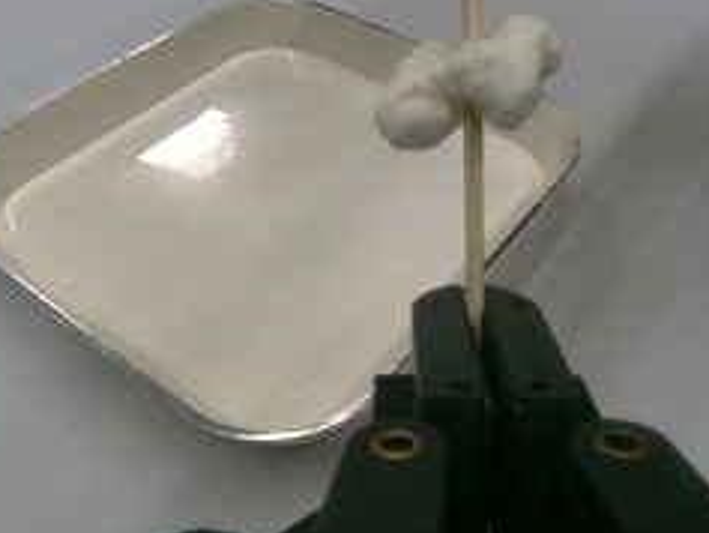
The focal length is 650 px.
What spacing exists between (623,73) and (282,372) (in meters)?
0.186

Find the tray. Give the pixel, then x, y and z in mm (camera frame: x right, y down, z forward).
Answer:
(67, 136), at (-94, -42, 222)

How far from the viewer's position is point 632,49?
0.266 m

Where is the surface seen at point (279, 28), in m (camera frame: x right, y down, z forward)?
(-0.029, -0.093, 0.262)

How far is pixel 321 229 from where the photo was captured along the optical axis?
0.199 meters

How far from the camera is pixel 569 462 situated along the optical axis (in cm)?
6.6

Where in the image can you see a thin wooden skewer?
(471, 214)

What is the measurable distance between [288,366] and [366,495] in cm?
10.6

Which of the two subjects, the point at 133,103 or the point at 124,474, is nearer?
the point at 124,474

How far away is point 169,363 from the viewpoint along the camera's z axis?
6.67 inches

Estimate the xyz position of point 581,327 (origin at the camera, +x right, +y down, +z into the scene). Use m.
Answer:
(0.063, 0.017, 0.174)

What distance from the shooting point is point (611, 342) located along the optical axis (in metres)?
0.170

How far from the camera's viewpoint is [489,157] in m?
0.217

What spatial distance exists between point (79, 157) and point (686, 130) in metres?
0.212

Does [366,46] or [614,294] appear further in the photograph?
[366,46]

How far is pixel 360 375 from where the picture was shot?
0.165 meters

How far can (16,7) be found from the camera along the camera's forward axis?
29.7 cm

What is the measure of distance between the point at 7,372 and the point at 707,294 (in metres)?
0.191

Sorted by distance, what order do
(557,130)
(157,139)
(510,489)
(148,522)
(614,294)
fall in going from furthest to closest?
(157,139)
(557,130)
(614,294)
(148,522)
(510,489)
